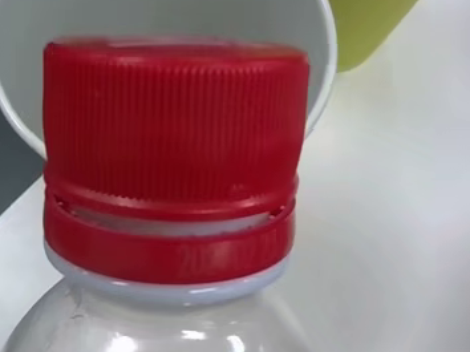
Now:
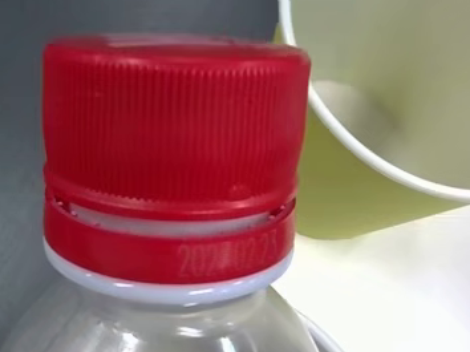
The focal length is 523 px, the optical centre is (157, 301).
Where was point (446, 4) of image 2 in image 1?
out of view
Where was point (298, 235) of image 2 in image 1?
hidden
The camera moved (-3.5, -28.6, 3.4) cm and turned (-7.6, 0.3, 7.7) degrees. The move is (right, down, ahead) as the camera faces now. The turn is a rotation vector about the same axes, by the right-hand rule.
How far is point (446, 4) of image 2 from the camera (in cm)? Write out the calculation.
Same point in image 1: out of view, so can't triangulate
Estimated depth ≈ 36.7 cm
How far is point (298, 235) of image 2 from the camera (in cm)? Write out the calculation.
Same point in image 1: hidden, so can't triangulate
Estimated depth ≈ 50.0 cm
